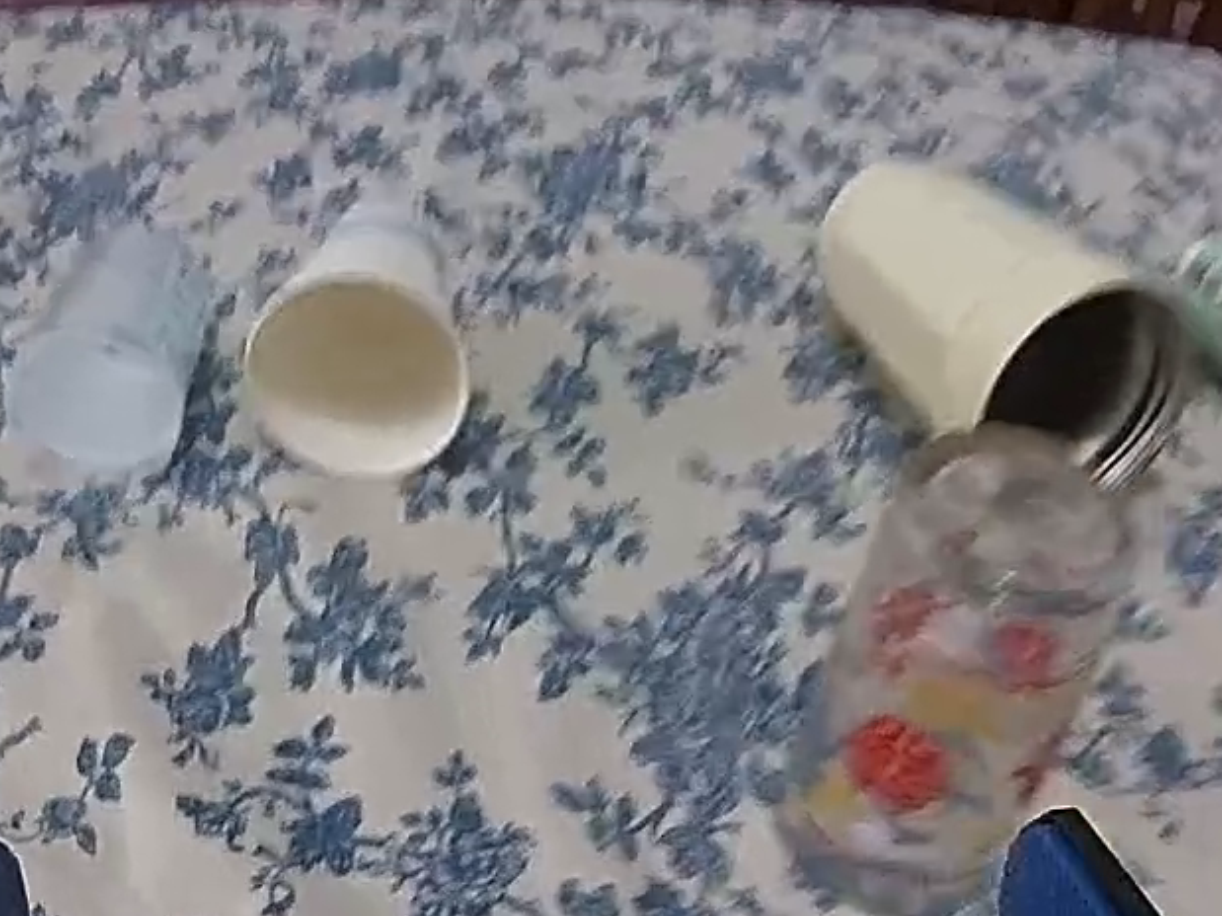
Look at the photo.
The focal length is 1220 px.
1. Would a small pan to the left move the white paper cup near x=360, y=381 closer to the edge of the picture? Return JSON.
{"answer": "no"}
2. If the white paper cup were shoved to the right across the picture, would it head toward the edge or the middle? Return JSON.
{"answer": "the middle"}
